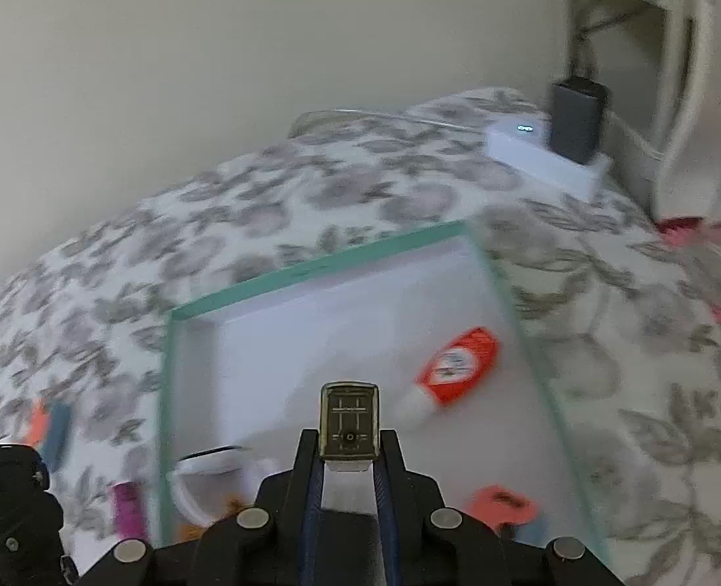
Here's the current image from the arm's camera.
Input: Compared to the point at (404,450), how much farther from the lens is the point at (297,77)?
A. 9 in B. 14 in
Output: A. 9 in
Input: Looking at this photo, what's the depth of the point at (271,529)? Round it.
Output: 3 in.
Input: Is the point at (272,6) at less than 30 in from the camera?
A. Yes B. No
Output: A. Yes
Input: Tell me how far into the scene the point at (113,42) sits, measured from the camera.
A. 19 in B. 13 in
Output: B. 13 in
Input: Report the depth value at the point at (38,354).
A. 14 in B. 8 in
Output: A. 14 in
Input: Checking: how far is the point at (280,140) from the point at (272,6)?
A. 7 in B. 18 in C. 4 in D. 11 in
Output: A. 7 in
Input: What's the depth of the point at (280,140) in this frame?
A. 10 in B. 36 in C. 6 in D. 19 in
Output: D. 19 in
